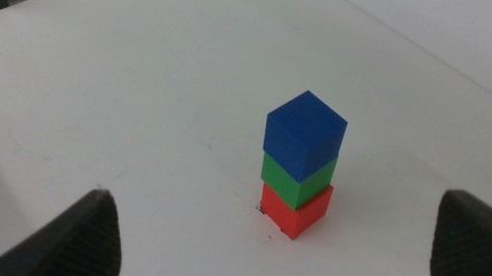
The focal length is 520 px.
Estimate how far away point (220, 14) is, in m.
0.766
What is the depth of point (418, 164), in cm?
60.9
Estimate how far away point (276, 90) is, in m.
0.671
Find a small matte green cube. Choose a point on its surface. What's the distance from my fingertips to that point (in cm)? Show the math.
Where the fingertips would meet: at (277, 229), depth ≈ 11.9 cm
Small matte green cube: at (296, 193), depth ≈ 47.1 cm
Forward = object depth − fingertip depth = 47.1 − 11.9 = 35.2 cm
Right of the fingertips ≈ 3.6 cm
Down from the fingertips ≈ 6.1 cm
Total distance = √(forward² + right² + down²) = √(35.2² + 3.6² + 6.1²) = 35.9 cm
